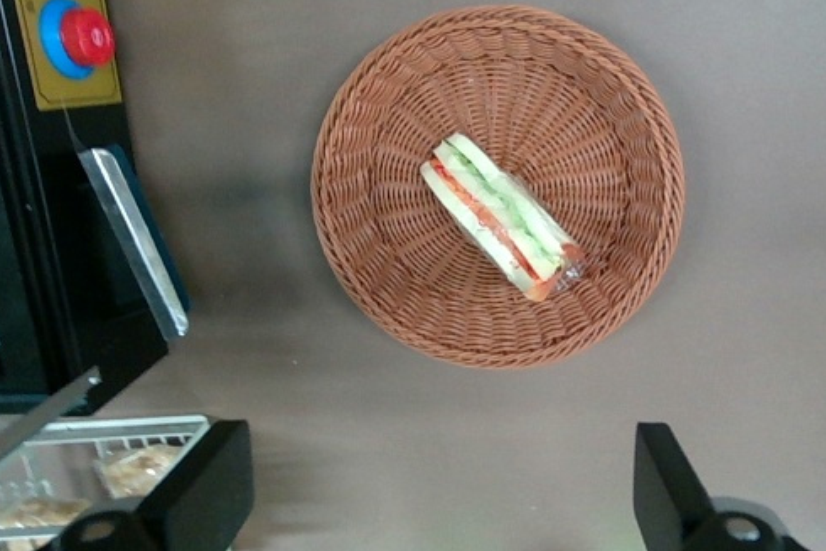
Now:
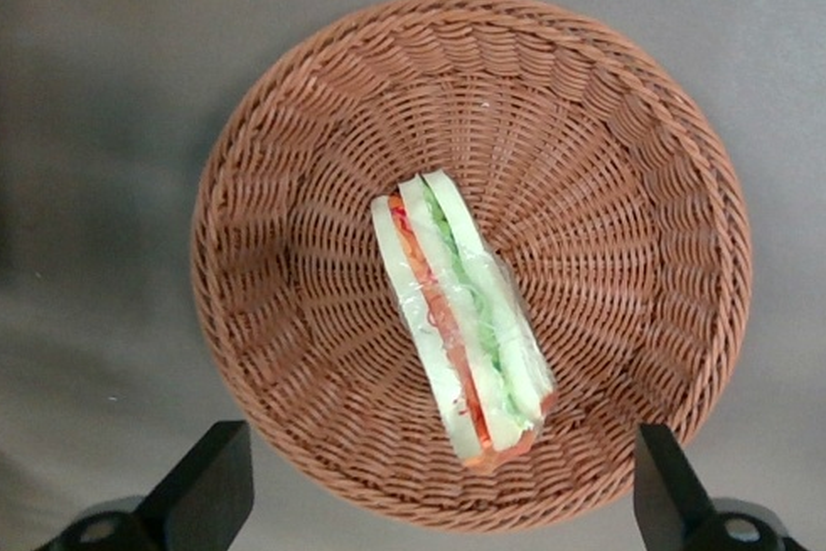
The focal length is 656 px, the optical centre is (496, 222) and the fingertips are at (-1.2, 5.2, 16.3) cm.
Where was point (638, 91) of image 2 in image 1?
[560, 39]
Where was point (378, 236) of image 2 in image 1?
[431, 187]
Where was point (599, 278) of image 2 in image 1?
[583, 167]
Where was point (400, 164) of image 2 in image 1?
[429, 138]
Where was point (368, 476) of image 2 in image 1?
[478, 346]
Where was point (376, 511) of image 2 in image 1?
[490, 366]
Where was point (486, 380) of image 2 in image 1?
[525, 244]
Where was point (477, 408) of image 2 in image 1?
[525, 262]
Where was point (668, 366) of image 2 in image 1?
[647, 208]
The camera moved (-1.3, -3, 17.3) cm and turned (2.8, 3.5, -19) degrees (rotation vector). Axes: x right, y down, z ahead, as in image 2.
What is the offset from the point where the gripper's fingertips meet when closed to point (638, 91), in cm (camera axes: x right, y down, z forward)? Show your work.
Same point in image 1: (560, 39)
Lens distortion: small
Corrected for the turn = (560, 39) rotated by (-2.8, -3.5, 19) degrees = (570, 97)
Disparity in x = 570 − 638 = -68 px
Pixels from centre = 570 − 496 = 74 px
Depth = (focal length × move right − pixels from centre × move ahead) / disparity = (656 × (-1.3) − 74 × 17.3) / (-68) = (-852.8 − 1280.2) / (-68) = -2133 / (-68) = 31.4 cm
Right of the camera = (x − centre x) × depth / focal length = (638 − 496) × 31.4 / 656 = 6.8 cm
Down from the camera = (y − centre y) × depth / focal length = (91 − 222) × 31.4 / 656 = -6.3 cm
From the fingertips = (right, down, depth) − fingertips = (6.8, -6.3, 31.4) − (-1.2, 5.2, 16.3) = (8.0, -11.5, 15.1) cm
Between the fingers? no
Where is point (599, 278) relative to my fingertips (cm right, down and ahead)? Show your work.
Same point in image 1: (583, 167)
Lens distortion: small
Corrected for the turn = (583, 167) rotated by (-2.8, -3.5, 19) degrees = (551, 223)
Disparity in y = 223 − 278 = -55 px
Pixels from centre = 223 − 222 = 1 px
Depth = (focal length × move down − pixels from centre × move ahead) / disparity = (656 × (-3) − 1 × 17.3) / (-55) = (-1968 − 17.3) / (-55) = -1985.3 / (-55) = 36.1 cm
Right of the camera = (x − centre x) × depth / focal length = (599 − 496) × 36.1 / 656 = 5.7 cm
Down from the camera = (y − centre y) × depth / focal length = (278 − 222) × 36.1 / 656 = 3.1 cm
From the fingertips = (right, down, depth) − fingertips = (5.7, 3.1, 36.1) − (-1.2, 5.2, 16.3) = (6.9, -2.1, 19.8) cm
Between the fingers? no
